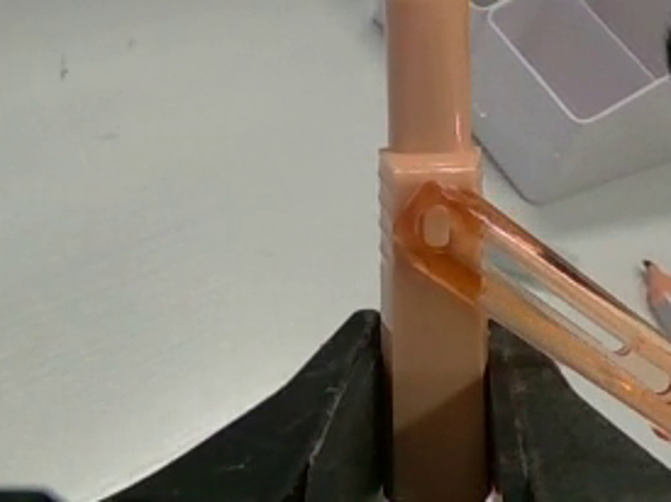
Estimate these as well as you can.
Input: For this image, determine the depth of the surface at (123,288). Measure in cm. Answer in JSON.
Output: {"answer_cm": 44.9}
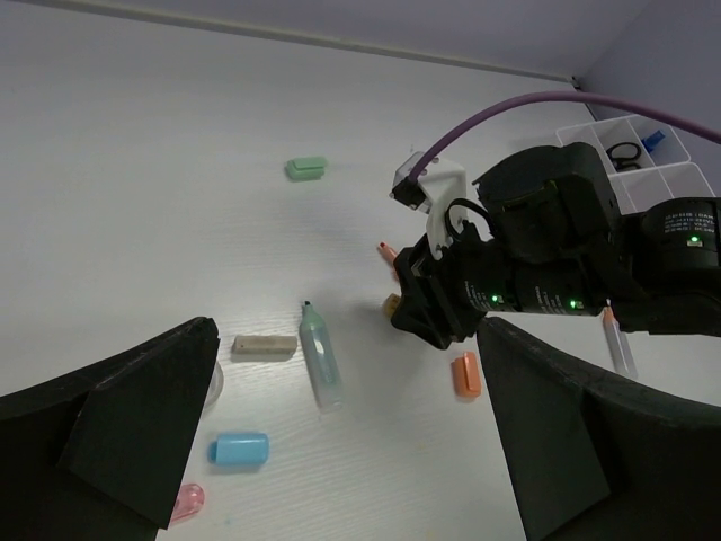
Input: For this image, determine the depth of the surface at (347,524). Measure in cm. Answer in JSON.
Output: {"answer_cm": 35.2}
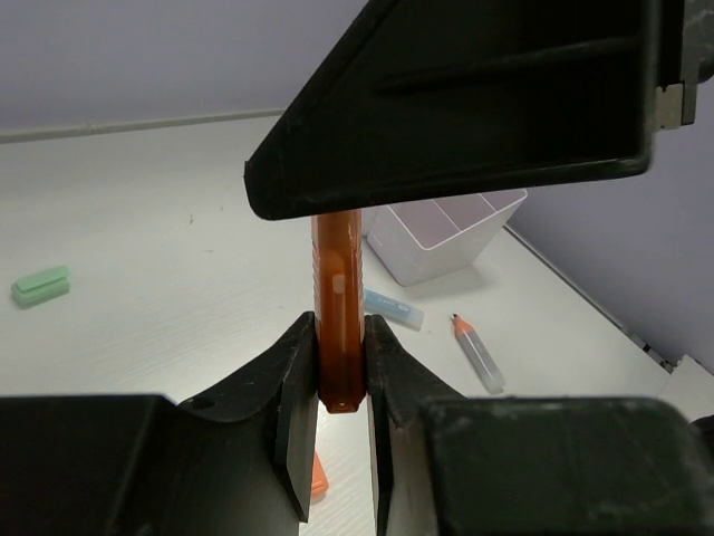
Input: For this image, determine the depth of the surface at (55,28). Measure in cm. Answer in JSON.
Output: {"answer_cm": 49.3}
